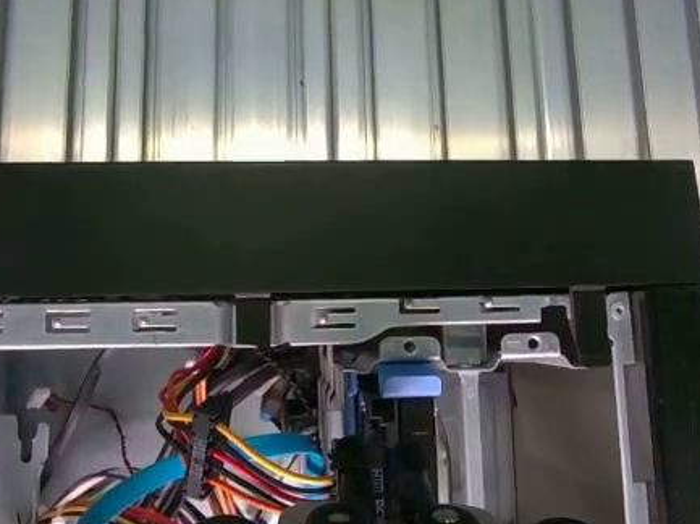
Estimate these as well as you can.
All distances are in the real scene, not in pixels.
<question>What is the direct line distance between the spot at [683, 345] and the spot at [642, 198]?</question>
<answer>4.2 cm</answer>
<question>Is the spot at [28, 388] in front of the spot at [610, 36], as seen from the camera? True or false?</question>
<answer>true</answer>
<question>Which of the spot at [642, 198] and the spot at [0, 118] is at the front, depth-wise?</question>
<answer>the spot at [642, 198]</answer>
